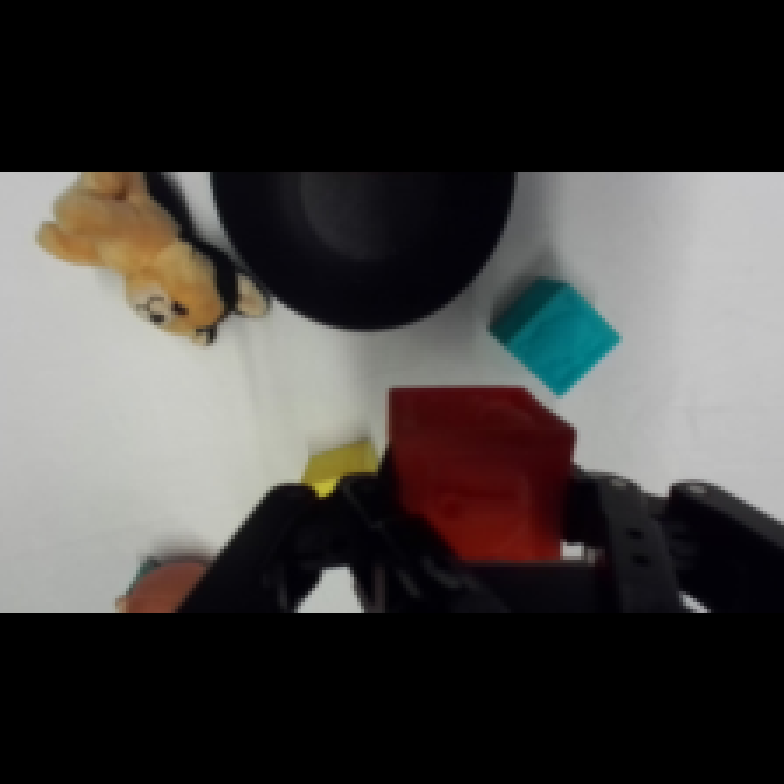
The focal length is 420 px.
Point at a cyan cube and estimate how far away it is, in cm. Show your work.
Position in the image: (554, 334)
Opposite edges: (523, 360), (582, 301)
Apparent span = √((582 − 523)² + (360 − 301)²) = 83 px
Physical span ≈ 5.3 cm
Distance from the camera = focal length × physical span / apparent span = 420 × 5.3 / 83 = 26.8 cm
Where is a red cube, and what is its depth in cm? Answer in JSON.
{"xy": [477, 474], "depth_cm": 12.4}
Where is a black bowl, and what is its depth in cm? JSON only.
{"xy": [365, 243], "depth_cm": 31.1}
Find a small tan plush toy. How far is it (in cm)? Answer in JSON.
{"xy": [148, 264], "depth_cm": 26.9}
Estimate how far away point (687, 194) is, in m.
0.299
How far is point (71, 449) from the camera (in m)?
0.374
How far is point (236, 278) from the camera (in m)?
0.298
